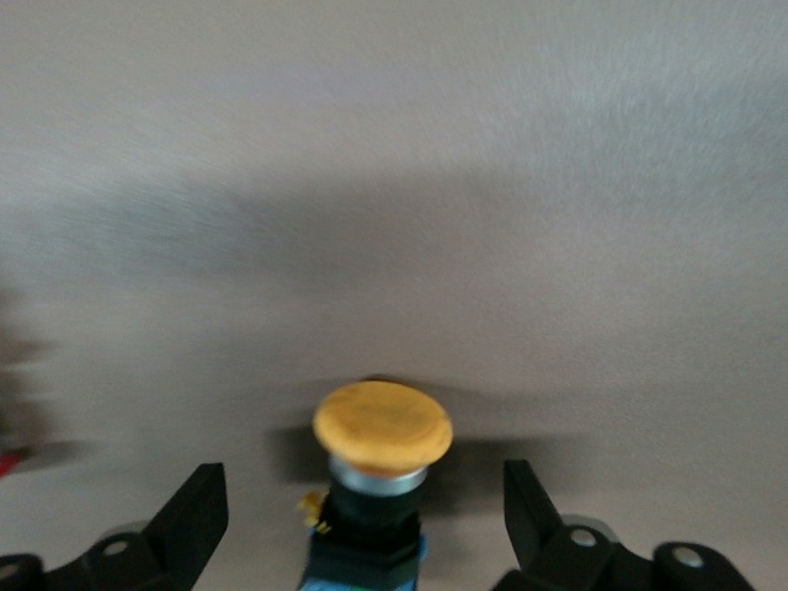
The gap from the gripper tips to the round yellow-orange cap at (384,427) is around 42 millimetres.
